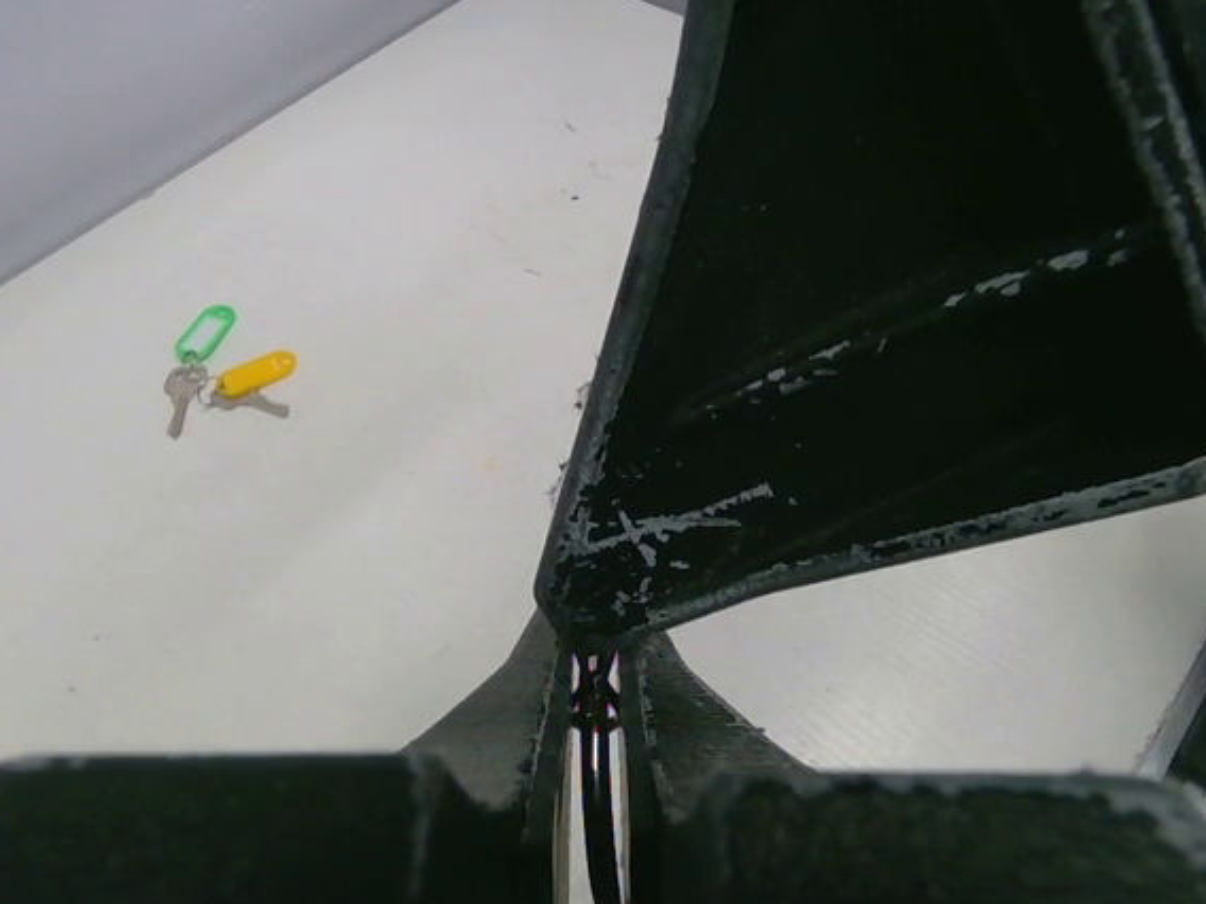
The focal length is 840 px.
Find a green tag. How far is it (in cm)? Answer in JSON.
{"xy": [215, 323], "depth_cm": 52.3}
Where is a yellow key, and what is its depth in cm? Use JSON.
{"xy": [253, 376], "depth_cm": 49.6}
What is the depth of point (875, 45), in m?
0.076
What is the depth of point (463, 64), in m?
0.663
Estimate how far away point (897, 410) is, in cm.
9.1
